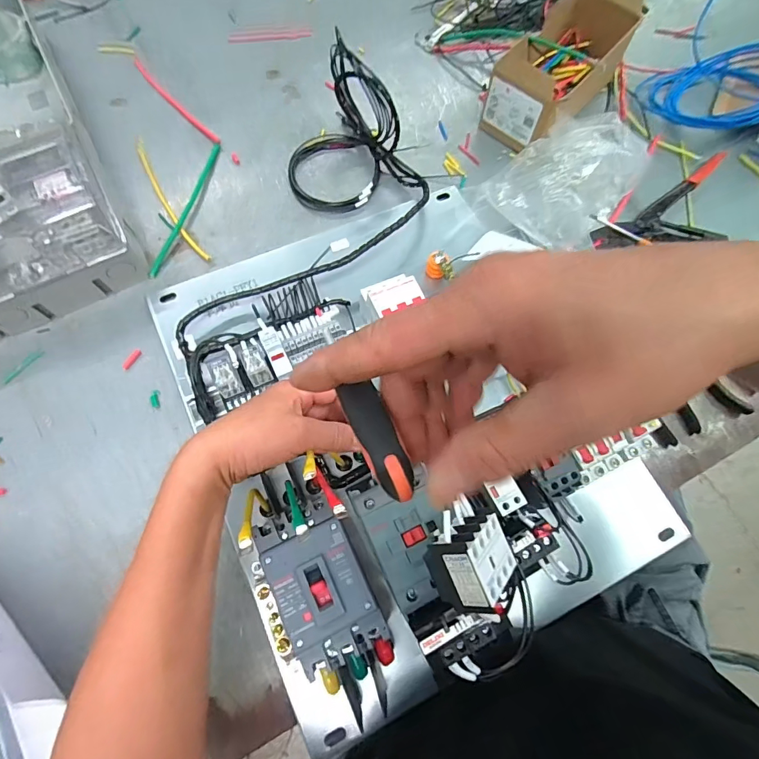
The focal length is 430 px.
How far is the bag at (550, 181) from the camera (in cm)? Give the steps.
Edge pixels: (613, 112), (520, 233)
Actual span ≈ 19.9 cm
Span in pixels = √((613 - 520)² + (233 - 112)²) = 153 px
Depth = focal length · actual span / span in pixels = 430 · 19.9 / 153 = 55.9 cm
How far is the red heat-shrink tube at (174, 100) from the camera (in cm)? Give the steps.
Edge pixels: (133, 60), (220, 145)
Actual span ≈ 17.6 cm
Span in pixels = √((220 - 133)² + (145 - 60)²) = 122 px
Depth = focal length · actual span / span in pixels = 430 · 17.6 / 122 = 62.0 cm
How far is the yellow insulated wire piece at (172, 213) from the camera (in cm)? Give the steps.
Edge pixels: (137, 144), (209, 263)
Actual span ≈ 18.5 cm
Span in pixels = √((209 - 137)² + (263 - 144)²) = 139 px
Depth = focal length · actual span / span in pixels = 430 · 18.5 / 139 = 57.2 cm
